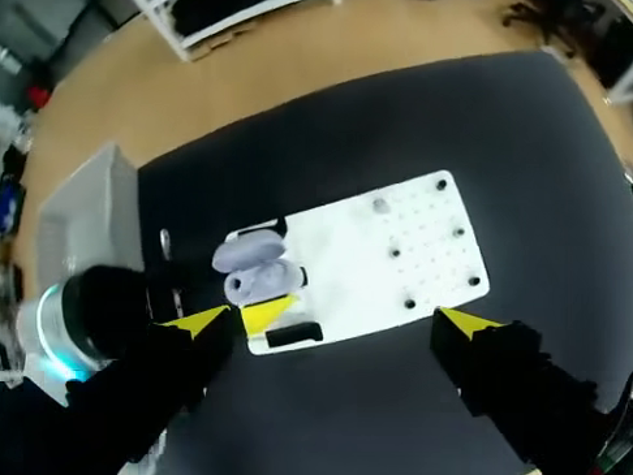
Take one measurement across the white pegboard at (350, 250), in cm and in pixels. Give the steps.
Physical span ≈ 16.1 cm
Edges: (336, 202), (374, 333)
Span in the image = √((374 − 336)² + (333 − 202)²) = 136 px
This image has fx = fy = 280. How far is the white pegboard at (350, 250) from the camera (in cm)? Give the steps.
Distance = focal length × physical span / span in the image = 280 × 16.1 / 136 = 33.1 cm
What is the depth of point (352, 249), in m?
0.317
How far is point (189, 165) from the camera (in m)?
0.385
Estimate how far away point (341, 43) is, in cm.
138.4
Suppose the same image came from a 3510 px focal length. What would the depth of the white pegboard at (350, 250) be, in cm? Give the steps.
Distance = focal length × physical span / span in the image = 3510 × 16.1 / 136 = 415.5 cm
